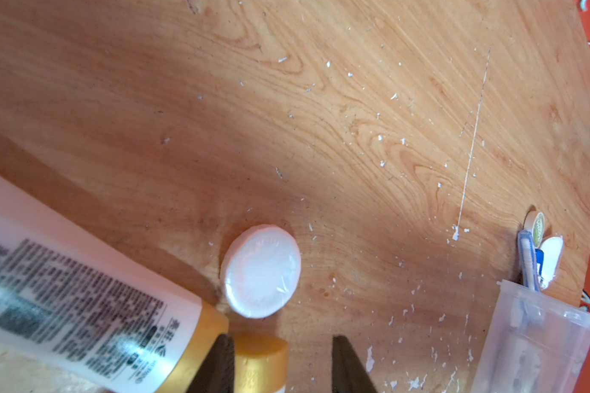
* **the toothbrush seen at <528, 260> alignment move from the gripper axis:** 0.297 metres right and 0.145 metres down
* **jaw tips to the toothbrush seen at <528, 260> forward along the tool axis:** 0.214 metres
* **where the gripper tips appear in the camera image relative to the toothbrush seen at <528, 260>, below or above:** below
